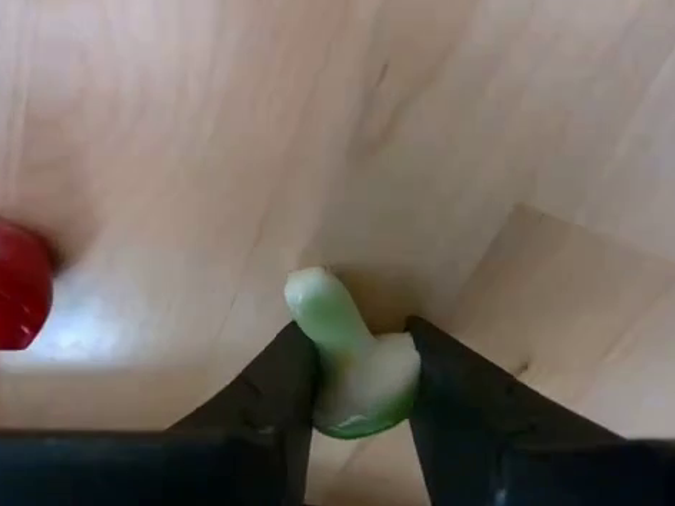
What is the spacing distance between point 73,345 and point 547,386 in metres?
0.12

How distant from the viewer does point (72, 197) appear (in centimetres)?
8.5

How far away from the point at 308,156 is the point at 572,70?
0.160 ft

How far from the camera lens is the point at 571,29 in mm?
81

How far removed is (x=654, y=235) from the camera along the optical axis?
10.5cm

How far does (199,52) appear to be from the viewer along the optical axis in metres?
0.07

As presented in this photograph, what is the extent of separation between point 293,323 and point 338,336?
1.5 cm

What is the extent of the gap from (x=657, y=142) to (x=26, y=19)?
4.49 inches

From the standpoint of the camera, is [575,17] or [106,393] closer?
[575,17]

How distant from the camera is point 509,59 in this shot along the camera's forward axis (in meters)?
0.08

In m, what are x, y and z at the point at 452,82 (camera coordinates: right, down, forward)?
(0.020, -0.030, 0.083)

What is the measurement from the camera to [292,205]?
3.58 inches

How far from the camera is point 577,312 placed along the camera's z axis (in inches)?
4.51

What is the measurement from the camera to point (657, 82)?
87 millimetres

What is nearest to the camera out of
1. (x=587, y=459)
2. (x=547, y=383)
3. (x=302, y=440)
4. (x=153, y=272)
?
(x=587, y=459)

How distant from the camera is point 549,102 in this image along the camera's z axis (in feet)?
0.28

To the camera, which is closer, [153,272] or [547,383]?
[153,272]

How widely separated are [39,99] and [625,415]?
0.540 feet

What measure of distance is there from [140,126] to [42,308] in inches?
1.54

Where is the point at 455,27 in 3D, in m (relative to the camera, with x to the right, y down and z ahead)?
(0.019, -0.037, 0.078)

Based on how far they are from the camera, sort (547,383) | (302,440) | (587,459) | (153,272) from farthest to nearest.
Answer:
(547,383)
(153,272)
(302,440)
(587,459)

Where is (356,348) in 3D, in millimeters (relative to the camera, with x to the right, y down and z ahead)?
(3, 18, 89)
